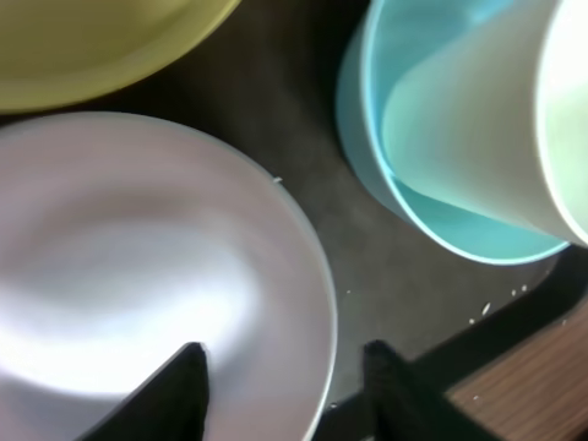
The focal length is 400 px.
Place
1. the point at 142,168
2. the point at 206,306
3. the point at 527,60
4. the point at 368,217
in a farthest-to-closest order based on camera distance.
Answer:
the point at 368,217 > the point at 206,306 > the point at 142,168 > the point at 527,60

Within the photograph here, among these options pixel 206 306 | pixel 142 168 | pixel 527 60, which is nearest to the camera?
pixel 527 60

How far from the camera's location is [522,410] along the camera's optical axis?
217 millimetres

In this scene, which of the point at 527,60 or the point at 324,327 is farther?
the point at 324,327

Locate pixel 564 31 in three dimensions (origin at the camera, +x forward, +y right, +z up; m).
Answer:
(0.086, 0.058, 0.040)

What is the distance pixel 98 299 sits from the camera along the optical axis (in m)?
0.12

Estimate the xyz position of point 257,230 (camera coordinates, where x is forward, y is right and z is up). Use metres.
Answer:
(0.125, -0.011, -0.003)

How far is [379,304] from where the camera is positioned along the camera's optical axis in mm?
179

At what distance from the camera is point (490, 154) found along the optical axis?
0.329 ft

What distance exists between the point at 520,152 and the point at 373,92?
0.08m

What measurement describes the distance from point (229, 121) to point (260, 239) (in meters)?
0.05

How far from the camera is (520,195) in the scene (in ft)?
0.32

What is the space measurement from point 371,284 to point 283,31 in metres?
0.11

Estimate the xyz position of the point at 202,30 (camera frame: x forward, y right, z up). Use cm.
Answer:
(12.4, -2.9, 6.0)

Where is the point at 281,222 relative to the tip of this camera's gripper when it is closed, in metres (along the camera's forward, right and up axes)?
(0.030, 0.000, 0.033)

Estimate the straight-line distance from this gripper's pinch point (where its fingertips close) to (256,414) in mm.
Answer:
46

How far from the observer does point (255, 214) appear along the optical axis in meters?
0.12

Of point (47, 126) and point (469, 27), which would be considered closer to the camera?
point (47, 126)

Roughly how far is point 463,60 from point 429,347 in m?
0.13

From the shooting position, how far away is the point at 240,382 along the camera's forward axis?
0.13 m

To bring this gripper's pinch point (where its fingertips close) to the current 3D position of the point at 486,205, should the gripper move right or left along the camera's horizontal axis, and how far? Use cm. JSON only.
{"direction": "right", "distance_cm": 5.9}

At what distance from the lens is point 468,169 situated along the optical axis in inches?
4.36

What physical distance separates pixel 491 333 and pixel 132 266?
6.66 inches

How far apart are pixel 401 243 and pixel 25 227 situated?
0.14 metres

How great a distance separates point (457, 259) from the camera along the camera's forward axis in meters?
0.19

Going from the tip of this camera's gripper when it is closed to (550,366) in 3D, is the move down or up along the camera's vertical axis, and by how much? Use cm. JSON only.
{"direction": "down", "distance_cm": 4.6}
